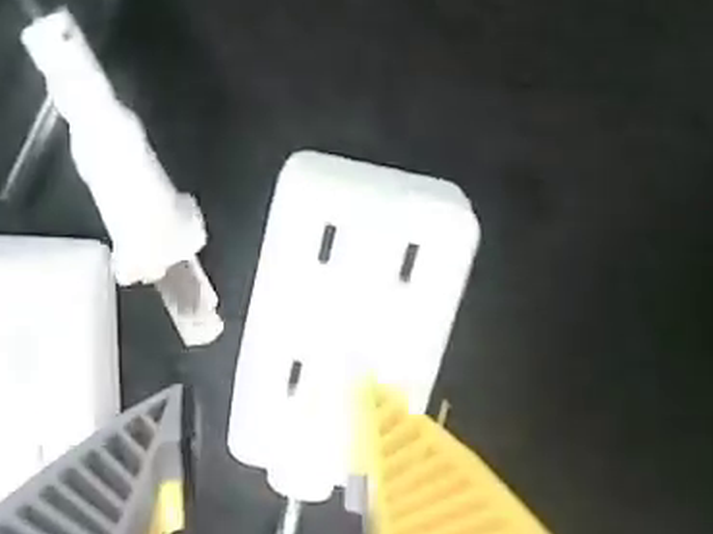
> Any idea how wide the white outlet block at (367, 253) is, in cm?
About 3.1 cm.
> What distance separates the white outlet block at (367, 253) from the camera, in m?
About 0.135 m.
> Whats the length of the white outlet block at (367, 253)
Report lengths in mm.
About 57 mm.
